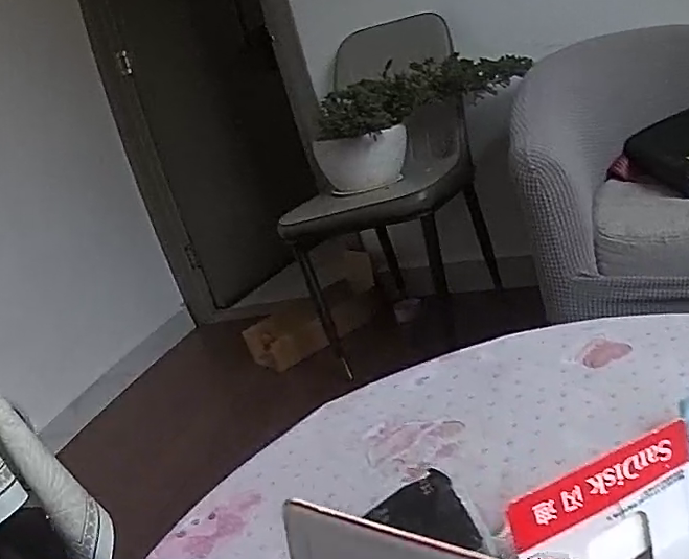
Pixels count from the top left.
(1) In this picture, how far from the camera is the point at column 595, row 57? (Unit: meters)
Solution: 1.28 meters or so.
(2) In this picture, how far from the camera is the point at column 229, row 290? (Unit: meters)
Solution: 2.67 meters or so.
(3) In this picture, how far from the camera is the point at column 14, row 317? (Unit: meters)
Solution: 1.95 meters or so.
